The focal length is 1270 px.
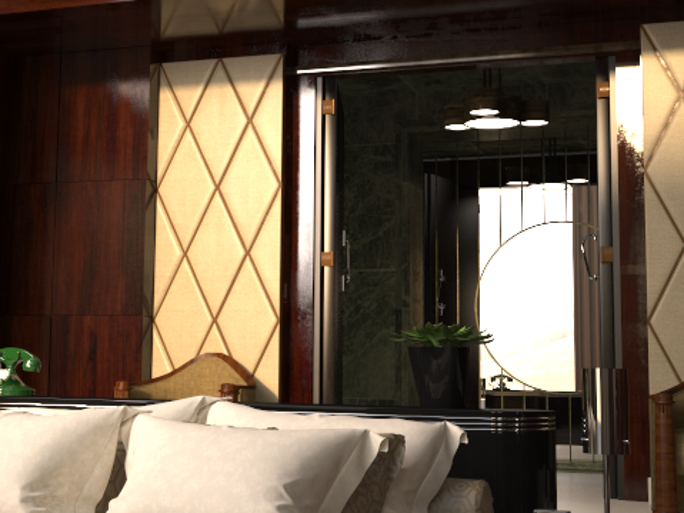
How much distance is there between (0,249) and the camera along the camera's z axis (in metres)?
5.77

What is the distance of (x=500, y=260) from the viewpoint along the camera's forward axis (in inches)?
281

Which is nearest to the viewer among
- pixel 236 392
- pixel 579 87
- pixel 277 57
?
pixel 236 392

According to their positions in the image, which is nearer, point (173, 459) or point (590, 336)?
point (173, 459)

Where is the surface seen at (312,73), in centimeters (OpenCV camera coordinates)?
(-13, -82, 564)

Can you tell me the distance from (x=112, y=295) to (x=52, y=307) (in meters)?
0.31

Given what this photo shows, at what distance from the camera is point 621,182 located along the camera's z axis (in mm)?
5228

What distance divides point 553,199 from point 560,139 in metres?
0.34

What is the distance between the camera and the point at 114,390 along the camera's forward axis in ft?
18.1

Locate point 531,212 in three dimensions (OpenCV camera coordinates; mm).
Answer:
(1039, -247, 7119)

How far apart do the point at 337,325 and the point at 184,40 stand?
4.79 ft

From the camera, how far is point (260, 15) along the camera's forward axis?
17.0 ft

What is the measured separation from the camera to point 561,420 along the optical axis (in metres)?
6.97

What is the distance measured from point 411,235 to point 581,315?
3.31 feet

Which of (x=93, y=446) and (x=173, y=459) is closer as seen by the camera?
(x=173, y=459)

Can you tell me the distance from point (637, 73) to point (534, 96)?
161 centimetres

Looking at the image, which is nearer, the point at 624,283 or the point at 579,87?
the point at 624,283

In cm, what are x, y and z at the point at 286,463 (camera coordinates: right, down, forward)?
(-10, 38, 233)

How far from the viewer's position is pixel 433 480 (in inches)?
107

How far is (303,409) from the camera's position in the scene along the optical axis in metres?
3.05

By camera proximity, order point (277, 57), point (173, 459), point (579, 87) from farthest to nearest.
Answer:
point (579, 87)
point (277, 57)
point (173, 459)

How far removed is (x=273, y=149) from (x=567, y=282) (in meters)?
2.22

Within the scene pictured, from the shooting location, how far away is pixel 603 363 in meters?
5.23
